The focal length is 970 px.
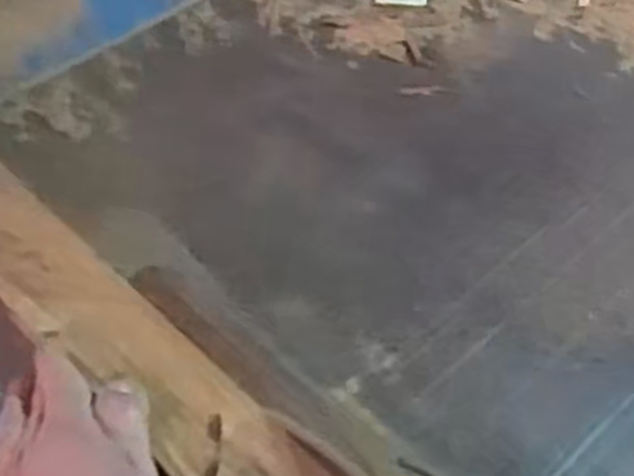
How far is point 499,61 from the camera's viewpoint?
0.735m

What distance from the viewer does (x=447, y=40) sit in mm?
764

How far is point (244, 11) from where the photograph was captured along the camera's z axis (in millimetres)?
830

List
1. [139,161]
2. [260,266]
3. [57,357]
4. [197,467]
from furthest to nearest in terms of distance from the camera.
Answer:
[139,161] > [260,266] > [57,357] > [197,467]

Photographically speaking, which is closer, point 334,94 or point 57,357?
point 57,357

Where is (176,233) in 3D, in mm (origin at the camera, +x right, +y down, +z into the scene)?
(-90, -4, 654)

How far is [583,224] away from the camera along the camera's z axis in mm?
609

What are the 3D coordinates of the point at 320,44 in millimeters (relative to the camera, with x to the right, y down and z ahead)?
(3, -158, 786)

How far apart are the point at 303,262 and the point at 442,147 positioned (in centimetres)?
13.2

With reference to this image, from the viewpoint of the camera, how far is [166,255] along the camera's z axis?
636 mm

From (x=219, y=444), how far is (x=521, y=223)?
237 mm

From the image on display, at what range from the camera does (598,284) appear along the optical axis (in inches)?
22.72

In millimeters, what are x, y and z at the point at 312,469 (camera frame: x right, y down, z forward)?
(-1, 110, 485)

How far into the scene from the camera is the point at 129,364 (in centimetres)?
54.6

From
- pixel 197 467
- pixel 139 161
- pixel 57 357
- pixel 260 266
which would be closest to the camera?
pixel 197 467

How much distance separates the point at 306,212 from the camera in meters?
0.655

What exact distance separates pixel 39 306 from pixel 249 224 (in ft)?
0.461

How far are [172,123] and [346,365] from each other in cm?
26.7

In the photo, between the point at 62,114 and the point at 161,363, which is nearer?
the point at 161,363

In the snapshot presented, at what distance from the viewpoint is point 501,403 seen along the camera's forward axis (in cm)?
53.5

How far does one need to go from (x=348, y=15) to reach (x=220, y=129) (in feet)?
0.538

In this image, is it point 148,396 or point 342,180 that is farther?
point 342,180

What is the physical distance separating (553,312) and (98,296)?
0.861 ft
